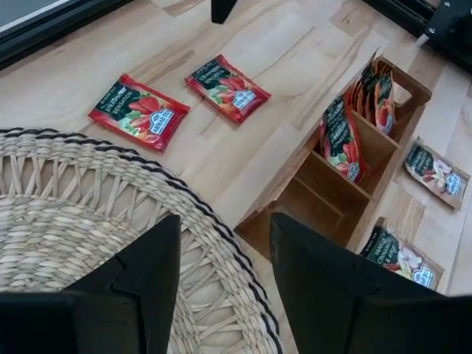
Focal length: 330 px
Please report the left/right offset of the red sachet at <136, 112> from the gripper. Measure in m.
Left by 0.067 m
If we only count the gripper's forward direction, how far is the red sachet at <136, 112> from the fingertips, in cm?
Roughly 21.4 cm
